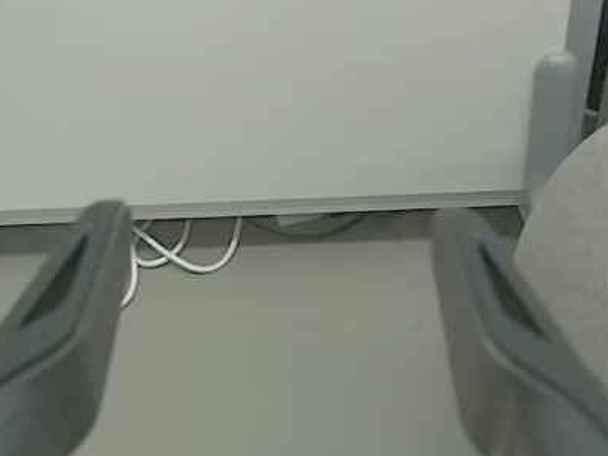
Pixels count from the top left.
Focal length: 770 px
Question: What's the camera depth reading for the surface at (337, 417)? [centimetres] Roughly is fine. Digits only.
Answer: 71

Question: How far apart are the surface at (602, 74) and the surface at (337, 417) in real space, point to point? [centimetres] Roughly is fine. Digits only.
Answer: 42

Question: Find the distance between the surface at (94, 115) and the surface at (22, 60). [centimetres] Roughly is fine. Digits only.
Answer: 9

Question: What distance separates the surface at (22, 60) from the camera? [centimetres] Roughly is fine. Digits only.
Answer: 74

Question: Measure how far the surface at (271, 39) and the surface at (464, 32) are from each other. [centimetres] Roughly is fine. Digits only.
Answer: 18

